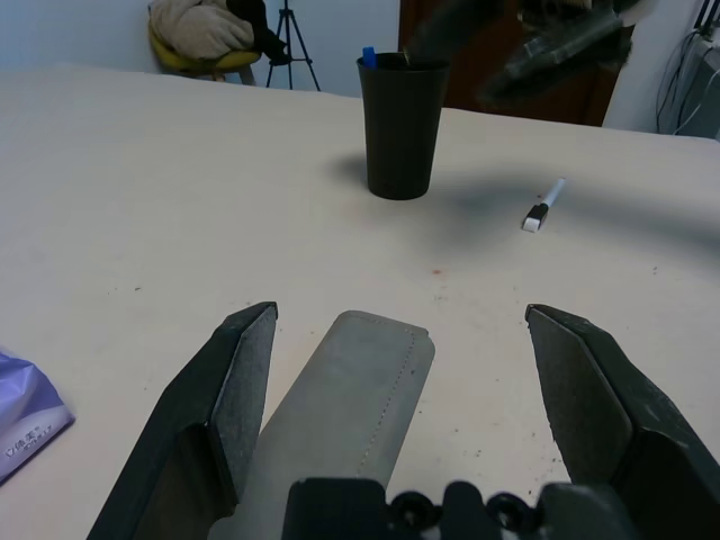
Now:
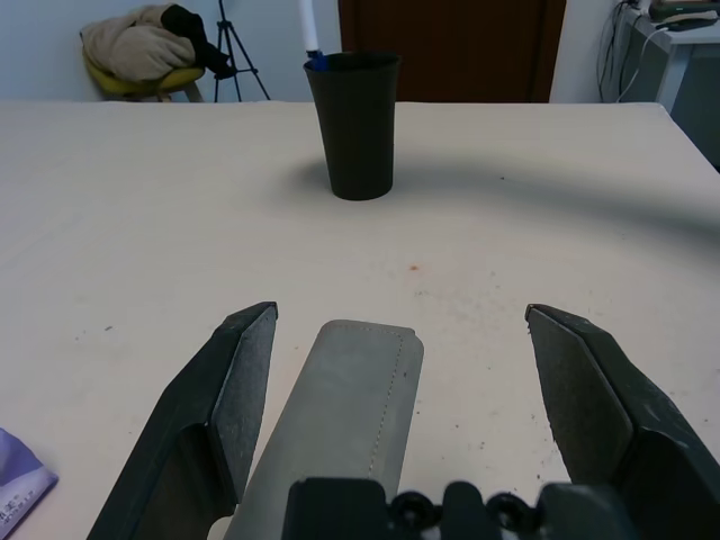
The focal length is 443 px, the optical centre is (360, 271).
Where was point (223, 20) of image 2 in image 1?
[285, 8]
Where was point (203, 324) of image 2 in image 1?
[226, 297]
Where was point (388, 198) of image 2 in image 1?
[423, 201]
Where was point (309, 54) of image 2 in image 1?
[364, 50]
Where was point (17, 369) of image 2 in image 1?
[50, 314]
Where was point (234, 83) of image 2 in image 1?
[288, 71]
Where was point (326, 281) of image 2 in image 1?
[350, 273]
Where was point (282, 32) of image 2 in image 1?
[342, 26]
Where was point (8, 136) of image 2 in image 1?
[70, 97]
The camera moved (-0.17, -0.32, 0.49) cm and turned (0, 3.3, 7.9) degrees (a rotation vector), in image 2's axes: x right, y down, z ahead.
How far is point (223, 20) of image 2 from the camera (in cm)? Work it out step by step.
Same point in image 1: (285, 8)
Lens distortion: small
Without the rotation = (285, 8) rotated by (0, -3.3, -7.9) degrees = (222, 19)
Shift in x = 222 − 223 = -1 px, too small to triangulate
Depth by eye ≈ 195.2 cm
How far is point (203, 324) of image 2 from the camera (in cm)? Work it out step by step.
Same point in image 1: (226, 297)
Lens distortion: small
Without the rotation = (226, 297) rotated by (0, -3.3, -7.9) degrees = (203, 318)
Shift in y = 318 − 324 = -6 px, too small to triangulate
Depth by eye ≈ 28.6 cm
